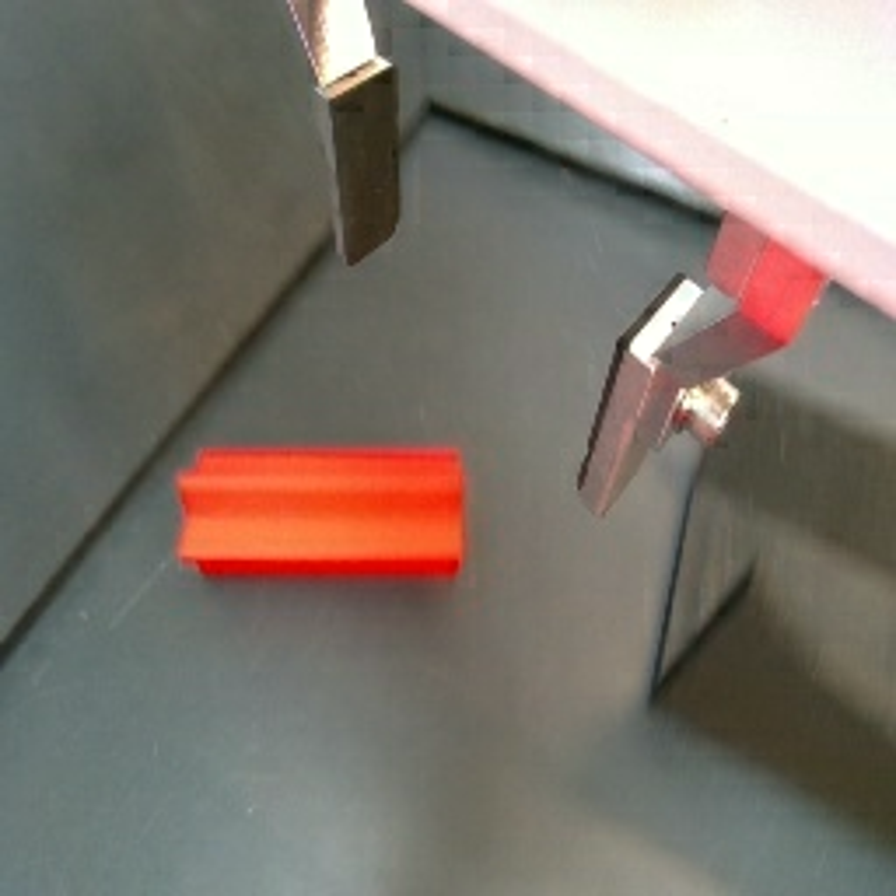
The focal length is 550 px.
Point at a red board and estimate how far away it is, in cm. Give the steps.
Position in the image: (292, 512)
Endpoints: (187, 512), (460, 512)
Apparent span = 460 − 187 = 273 px
Actual span ≈ 9.9 cm
Depth = focal length × actual span ÷ apparent span = 550 × 9.9 ÷ 273 = 19.9 cm
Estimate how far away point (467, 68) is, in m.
0.350
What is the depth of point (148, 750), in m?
0.183
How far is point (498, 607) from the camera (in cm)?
21.1
